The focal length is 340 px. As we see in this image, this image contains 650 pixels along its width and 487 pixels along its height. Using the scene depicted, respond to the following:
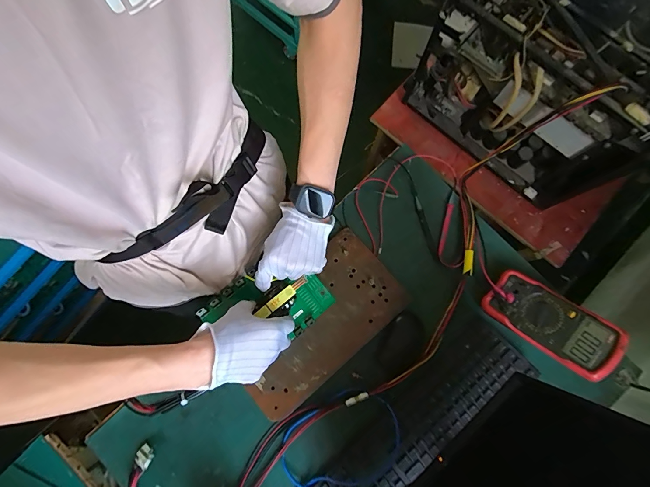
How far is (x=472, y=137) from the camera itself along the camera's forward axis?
846 mm

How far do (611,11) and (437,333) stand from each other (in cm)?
67.1

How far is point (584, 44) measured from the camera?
593mm

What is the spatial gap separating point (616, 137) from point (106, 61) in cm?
77.3

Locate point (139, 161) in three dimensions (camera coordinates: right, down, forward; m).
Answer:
(-0.171, -0.076, 0.309)

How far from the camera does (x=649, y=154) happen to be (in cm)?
56.1

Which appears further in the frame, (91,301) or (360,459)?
(91,301)

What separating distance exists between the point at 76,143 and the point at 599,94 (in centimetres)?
75.0

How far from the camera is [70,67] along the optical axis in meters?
0.21

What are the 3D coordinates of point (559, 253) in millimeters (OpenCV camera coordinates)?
(592, 25, 846)

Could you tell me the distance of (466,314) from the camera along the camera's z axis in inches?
24.58

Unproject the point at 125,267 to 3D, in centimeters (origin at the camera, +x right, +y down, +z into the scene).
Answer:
(-24.9, 3.0, 41.9)

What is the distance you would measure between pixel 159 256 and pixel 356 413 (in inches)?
17.02

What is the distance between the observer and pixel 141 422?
0.60 meters

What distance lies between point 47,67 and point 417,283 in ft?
1.92

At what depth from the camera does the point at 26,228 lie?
0.26 meters

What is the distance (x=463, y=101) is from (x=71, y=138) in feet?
2.51

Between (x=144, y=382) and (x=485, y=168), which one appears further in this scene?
(x=485, y=168)

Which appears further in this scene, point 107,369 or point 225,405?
point 225,405

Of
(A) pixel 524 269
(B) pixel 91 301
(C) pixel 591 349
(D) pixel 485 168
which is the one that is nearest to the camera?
(C) pixel 591 349

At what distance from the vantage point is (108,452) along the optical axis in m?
0.58

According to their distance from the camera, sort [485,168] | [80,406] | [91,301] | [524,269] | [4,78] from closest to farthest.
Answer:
[4,78]
[80,406]
[524,269]
[485,168]
[91,301]

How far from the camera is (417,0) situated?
63.71 inches
